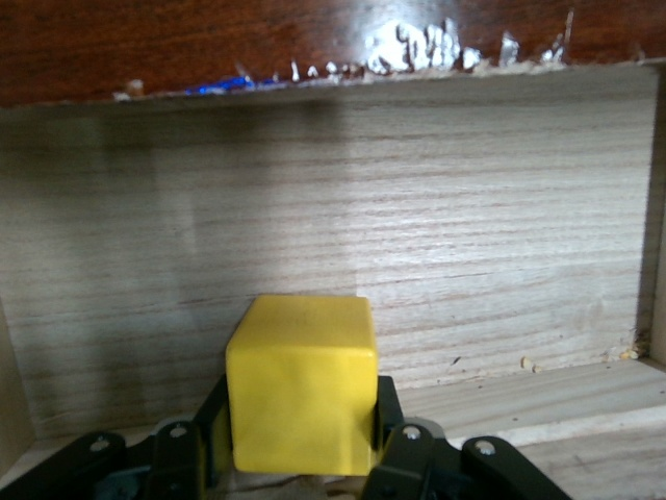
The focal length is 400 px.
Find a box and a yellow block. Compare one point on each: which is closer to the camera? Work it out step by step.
Box: pixel (489, 207), depth ≈ 18.3 cm
Yellow block: pixel (302, 353), depth ≈ 13.1 cm
Comparison: 13.1 < 18.3
Answer: yellow block
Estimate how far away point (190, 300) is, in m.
0.176
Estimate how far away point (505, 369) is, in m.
0.199
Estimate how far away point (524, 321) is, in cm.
19.6
